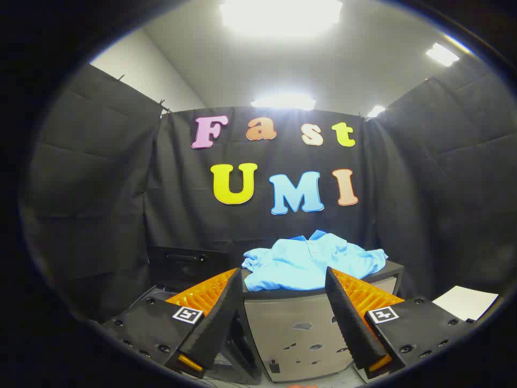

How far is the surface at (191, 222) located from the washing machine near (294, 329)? 100.7 centimeters
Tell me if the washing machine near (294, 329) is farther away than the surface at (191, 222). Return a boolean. False
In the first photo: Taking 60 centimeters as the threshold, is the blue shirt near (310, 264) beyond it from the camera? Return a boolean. False
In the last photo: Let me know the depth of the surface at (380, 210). 99.1 centimeters
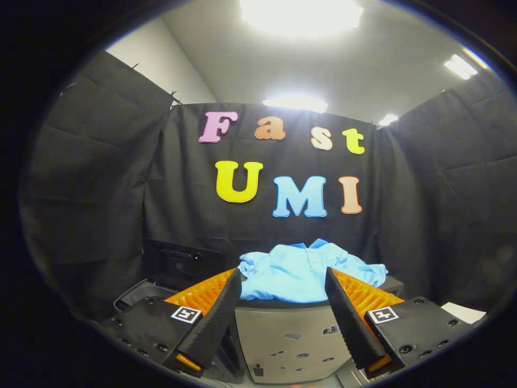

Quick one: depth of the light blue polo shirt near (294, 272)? 33.9 centimeters
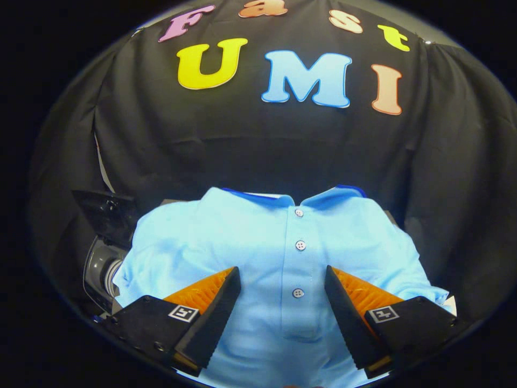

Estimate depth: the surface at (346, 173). 74.0 centimeters
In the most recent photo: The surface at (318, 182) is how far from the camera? 80.0 centimeters
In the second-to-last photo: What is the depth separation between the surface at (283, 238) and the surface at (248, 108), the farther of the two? 19.2 centimeters
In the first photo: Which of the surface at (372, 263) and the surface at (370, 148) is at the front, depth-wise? The surface at (372, 263)
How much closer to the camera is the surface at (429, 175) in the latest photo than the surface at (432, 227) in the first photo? 10.3 centimeters
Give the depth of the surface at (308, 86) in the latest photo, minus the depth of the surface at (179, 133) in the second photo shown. -63.0 centimeters
